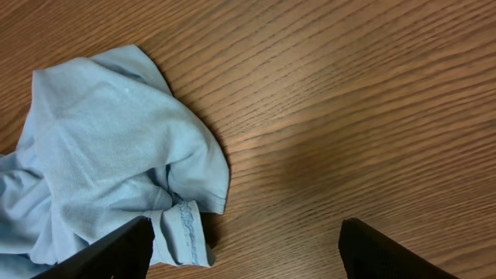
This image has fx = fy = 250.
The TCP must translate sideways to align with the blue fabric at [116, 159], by 10.7 cm to the left.
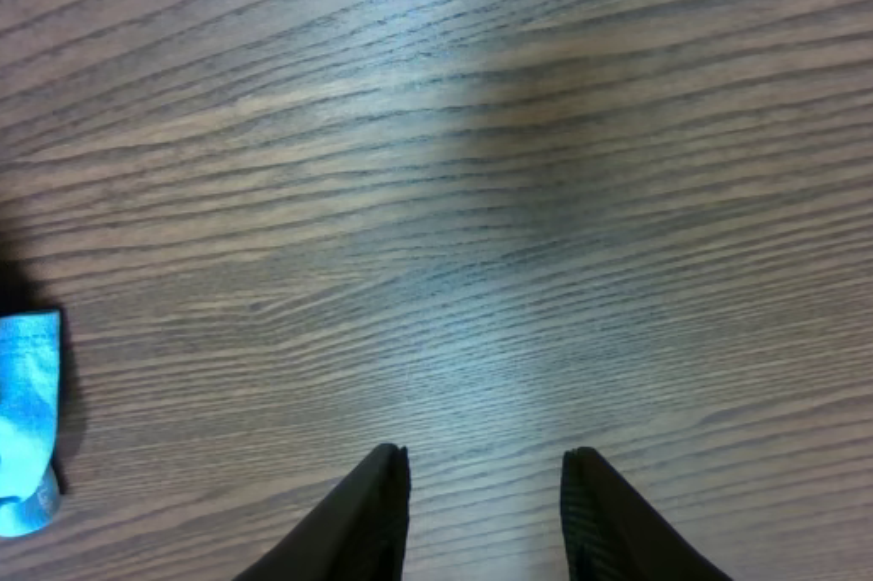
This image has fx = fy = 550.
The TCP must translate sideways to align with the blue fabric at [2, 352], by 18.8 cm to the left.
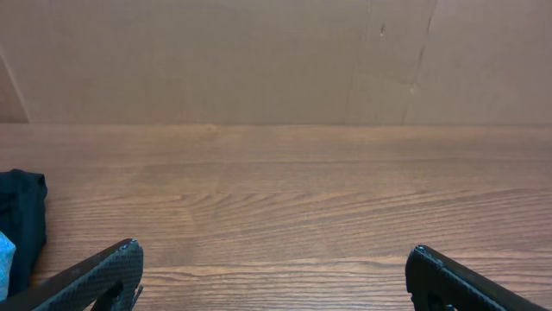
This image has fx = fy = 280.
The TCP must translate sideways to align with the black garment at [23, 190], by 27.1 cm to the left.
